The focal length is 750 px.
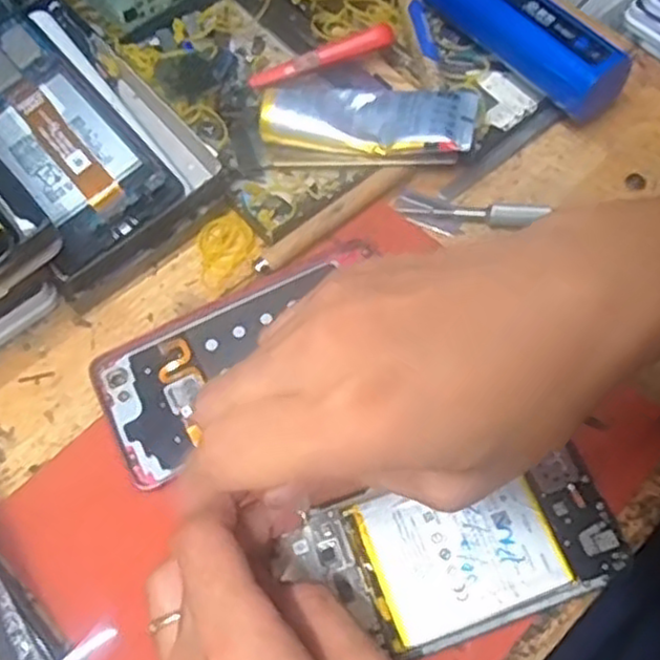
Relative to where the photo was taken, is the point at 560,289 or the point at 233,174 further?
the point at 233,174

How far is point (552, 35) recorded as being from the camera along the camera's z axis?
1.282 ft

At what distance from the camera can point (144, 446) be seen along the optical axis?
348 millimetres

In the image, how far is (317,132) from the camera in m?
0.401

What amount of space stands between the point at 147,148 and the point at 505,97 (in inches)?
8.17

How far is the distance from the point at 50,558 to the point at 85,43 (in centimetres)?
28.3

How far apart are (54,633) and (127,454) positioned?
0.080m

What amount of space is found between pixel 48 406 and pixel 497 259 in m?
0.240

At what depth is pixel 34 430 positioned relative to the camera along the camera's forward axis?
0.360 meters

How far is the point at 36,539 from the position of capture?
33.5 cm

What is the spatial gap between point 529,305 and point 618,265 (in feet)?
0.109

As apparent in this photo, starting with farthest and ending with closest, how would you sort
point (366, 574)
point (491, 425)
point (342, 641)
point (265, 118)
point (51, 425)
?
point (265, 118), point (51, 425), point (366, 574), point (342, 641), point (491, 425)

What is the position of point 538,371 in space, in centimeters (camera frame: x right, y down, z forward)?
(5.9, 1.2, 21.0)

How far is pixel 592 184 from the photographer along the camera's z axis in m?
0.410

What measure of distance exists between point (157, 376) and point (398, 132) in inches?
6.91

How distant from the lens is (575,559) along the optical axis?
0.312 meters

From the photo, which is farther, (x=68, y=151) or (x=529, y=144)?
(x=529, y=144)

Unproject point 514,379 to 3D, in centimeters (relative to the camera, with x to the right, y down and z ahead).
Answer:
(5.2, 1.4, 20.8)

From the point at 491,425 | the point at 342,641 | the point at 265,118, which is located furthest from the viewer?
the point at 265,118

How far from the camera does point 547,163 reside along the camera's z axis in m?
0.416

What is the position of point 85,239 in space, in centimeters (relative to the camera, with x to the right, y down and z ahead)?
(-12.2, -4.5, 37.1)

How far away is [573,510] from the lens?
1.057 ft

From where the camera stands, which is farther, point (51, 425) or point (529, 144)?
point (529, 144)
